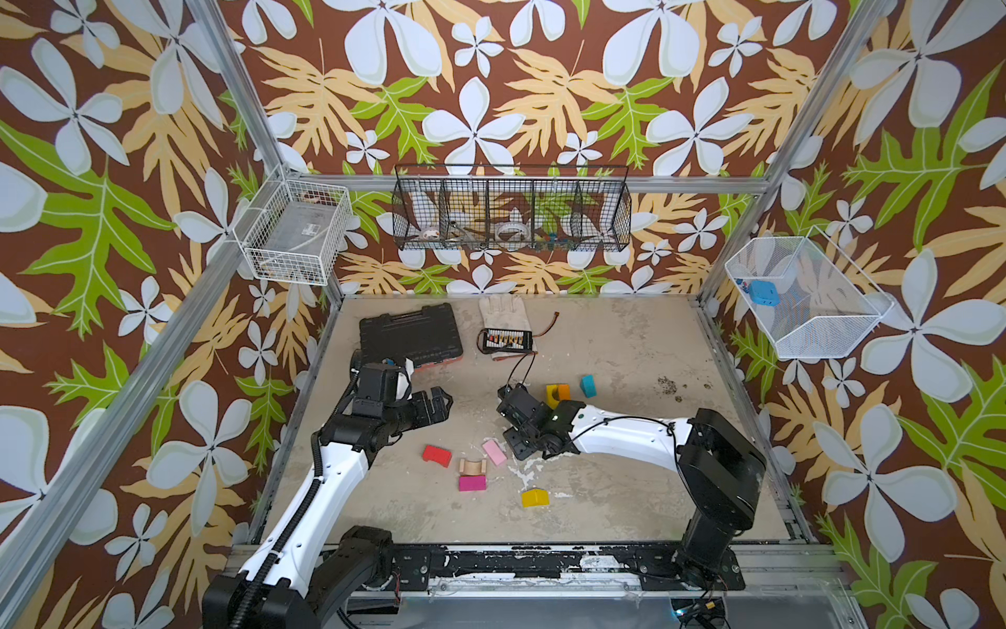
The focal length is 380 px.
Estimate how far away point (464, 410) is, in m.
0.98
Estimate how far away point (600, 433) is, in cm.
57.2
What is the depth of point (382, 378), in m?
0.62
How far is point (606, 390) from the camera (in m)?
1.01
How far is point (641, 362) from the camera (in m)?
1.08
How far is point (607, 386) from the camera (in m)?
1.02
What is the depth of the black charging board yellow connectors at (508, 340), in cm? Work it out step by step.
True size ≈ 14.7 cm
Edges: (482, 340), (534, 340)
Size in the image = 534 − 482 = 52 px
Depth = focal length × true size / size in the image = 380 × 14.7 / 52 = 107.4 cm
